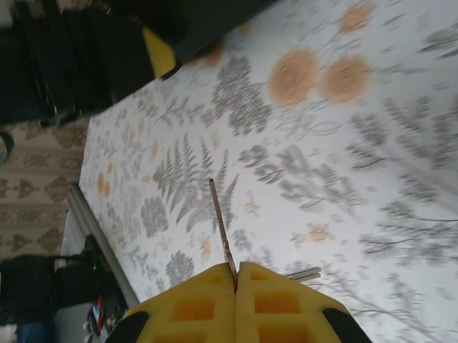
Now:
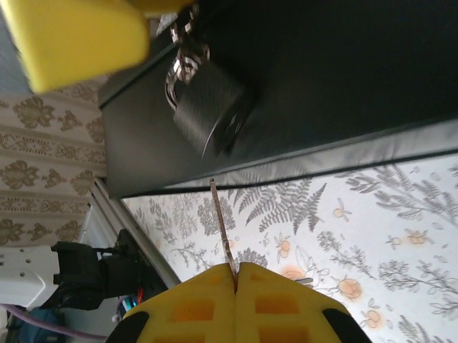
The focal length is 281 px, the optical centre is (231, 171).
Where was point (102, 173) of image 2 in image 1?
[76, 178]
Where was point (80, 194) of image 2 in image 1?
[56, 202]
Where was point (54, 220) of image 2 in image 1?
[33, 229]
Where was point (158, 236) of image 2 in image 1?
[114, 240]
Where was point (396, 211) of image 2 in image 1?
[298, 203]
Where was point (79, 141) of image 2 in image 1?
[46, 149]
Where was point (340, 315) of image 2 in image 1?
on the gripper
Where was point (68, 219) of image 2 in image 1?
[48, 227]
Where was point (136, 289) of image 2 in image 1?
[96, 296]
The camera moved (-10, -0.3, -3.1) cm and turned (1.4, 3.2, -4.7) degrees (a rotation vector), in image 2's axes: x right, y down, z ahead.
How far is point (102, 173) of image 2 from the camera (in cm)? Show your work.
Match in image 1: (76, 178)
Lens distortion: small
Without the rotation = (76, 178) rotated by (-1.4, -3.2, 4.7) degrees = (54, 171)
Shift in x = 54 - 102 = -48 px
Pixels from centre = 54 - 231 = -177 px
Depth = (focal length * move right - pixels from centre * move ahead) / shift = (281 * (-10) - (-177) * (-3.1)) / (-48) = (-2810 - 548.7) / (-48) = -3358.7 / (-48) = 70.0 cm
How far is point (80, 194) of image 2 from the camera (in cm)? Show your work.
Match in image 1: (56, 202)
Lens distortion: small
Without the rotation = (56, 202) rotated by (-1.4, -3.2, 4.7) degrees = (31, 195)
Shift in x = 31 - 80 = -49 px
Pixels from centre = 31 - 231 = -200 px
Depth = (focal length * move right - pixels from centre * move ahead) / shift = (281 * (-10) - (-200) * (-3.1)) / (-49) = (-2810 - 620) / (-49) = -3430 / (-49) = 70.0 cm
